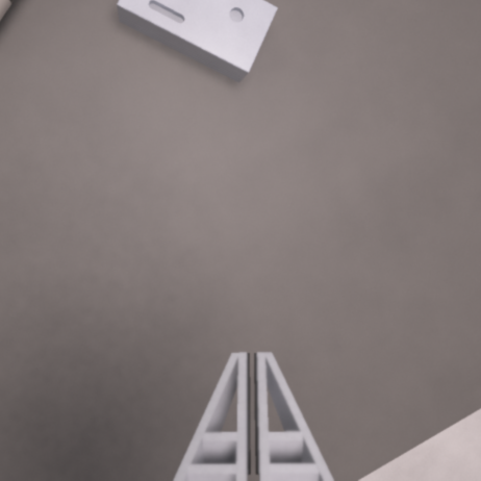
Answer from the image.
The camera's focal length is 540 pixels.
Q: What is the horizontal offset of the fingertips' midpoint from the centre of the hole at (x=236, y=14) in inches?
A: 6
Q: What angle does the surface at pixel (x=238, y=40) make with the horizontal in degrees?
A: 0
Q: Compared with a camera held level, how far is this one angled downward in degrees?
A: 78
